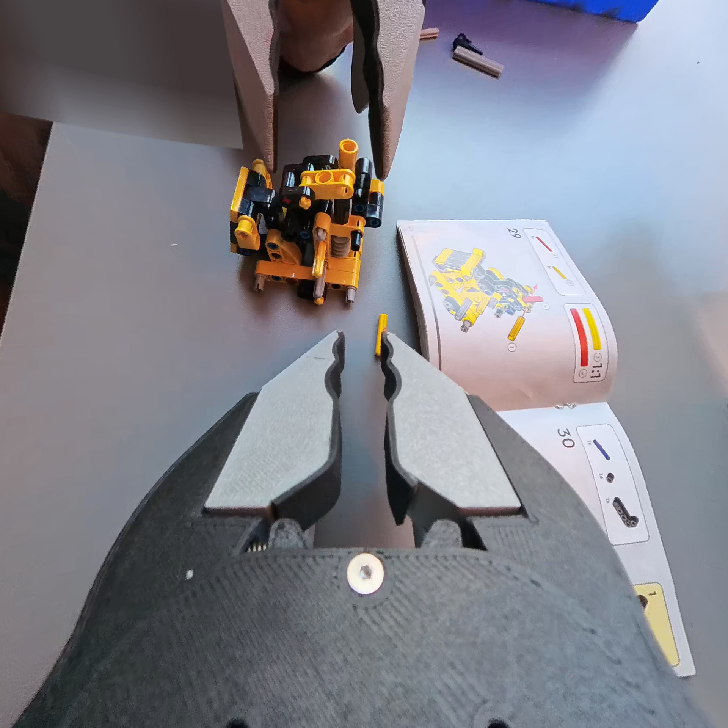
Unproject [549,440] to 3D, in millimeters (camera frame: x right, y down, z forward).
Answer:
(92, 38, 152)

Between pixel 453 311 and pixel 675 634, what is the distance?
0.174 metres

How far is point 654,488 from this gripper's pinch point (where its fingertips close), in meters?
0.167

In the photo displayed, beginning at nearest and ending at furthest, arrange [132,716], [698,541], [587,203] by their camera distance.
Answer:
[132,716] → [698,541] → [587,203]

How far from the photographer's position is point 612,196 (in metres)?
0.212

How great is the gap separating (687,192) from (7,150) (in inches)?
17.24

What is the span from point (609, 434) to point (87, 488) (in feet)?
0.802

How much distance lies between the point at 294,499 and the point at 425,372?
0.196 feet

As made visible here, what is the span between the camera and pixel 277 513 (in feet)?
0.208

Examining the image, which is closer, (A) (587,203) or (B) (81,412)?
(B) (81,412)

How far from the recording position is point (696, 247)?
0.675ft

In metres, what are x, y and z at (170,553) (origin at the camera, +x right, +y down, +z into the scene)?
(-0.035, 0.035, 0.056)

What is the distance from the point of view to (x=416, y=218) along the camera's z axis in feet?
0.622

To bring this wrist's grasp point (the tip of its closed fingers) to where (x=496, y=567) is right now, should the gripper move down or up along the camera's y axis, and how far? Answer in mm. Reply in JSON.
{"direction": "down", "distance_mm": 48}

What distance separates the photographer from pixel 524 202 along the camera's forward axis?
20.2 centimetres

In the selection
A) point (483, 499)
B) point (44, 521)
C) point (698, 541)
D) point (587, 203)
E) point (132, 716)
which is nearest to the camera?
point (132, 716)

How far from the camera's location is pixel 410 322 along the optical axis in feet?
0.554

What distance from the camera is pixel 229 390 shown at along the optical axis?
0.486 ft

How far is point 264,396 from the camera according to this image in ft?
0.308

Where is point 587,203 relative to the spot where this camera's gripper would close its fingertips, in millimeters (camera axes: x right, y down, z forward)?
(152, -95, 55)

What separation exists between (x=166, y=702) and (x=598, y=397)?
7.78 inches

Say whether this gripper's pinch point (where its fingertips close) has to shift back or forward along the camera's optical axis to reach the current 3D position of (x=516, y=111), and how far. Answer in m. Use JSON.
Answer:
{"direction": "forward", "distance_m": 0.074}

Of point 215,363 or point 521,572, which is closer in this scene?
point 521,572

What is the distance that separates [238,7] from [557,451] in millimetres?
224

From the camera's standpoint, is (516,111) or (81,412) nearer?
(81,412)

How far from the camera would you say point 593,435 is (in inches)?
6.09

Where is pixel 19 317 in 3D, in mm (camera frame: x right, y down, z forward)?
(-166, -22, 147)
